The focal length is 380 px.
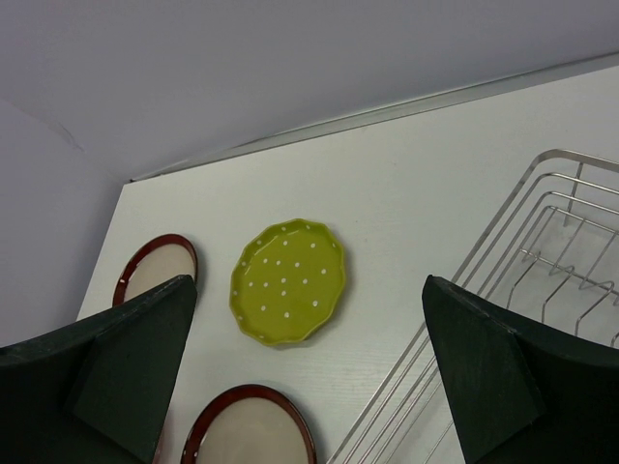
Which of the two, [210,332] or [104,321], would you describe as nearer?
[104,321]

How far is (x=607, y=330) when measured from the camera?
1.244ft

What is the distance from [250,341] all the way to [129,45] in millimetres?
498

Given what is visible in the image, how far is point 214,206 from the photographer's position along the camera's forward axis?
73.7cm

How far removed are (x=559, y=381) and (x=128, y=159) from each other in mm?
953

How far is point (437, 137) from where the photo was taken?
0.574 m

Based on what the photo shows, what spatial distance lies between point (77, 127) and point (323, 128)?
0.520 m

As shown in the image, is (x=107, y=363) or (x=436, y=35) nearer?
(x=107, y=363)

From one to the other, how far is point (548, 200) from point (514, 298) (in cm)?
13.2

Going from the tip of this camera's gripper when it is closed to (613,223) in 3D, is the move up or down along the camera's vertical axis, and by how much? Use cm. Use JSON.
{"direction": "up", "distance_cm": 2.8}

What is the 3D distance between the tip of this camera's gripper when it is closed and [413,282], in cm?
37.4

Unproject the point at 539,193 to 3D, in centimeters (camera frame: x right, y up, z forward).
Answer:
(29.0, 4.6, 47.0)

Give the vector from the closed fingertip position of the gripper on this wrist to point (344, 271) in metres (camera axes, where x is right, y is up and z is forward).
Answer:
(0.055, -0.037, 0.396)

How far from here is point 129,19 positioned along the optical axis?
554mm

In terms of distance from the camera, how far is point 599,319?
0.387 m

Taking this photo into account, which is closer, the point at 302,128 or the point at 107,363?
the point at 107,363

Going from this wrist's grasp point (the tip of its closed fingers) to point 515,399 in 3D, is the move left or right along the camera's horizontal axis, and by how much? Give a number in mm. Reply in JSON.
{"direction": "right", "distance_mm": 45}

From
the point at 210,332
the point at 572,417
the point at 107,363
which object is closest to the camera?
the point at 572,417

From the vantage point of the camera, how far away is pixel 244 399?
525 millimetres

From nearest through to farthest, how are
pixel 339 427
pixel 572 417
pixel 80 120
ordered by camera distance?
pixel 572 417
pixel 339 427
pixel 80 120

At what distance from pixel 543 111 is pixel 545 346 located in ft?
1.801

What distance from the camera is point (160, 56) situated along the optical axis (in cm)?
61.0

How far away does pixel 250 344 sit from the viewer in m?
0.562

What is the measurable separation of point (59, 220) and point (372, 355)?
714 millimetres

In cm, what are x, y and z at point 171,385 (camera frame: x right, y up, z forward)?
(-4.5, -5.2, 12.7)

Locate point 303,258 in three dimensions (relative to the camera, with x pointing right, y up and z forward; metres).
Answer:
(-0.004, -0.043, 0.578)

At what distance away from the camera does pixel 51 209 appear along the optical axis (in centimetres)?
79.2
